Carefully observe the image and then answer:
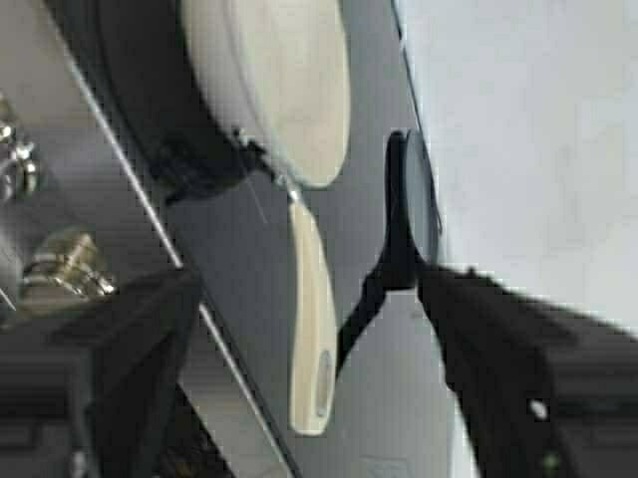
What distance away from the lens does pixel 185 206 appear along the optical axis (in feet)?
0.968

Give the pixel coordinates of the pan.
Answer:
(270, 81)

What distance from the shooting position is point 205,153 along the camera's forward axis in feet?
1.061

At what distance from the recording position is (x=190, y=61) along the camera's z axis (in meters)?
0.322

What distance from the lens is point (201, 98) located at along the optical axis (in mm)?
333

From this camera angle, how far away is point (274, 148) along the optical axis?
0.318 meters

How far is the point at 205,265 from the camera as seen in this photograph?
11.83 inches
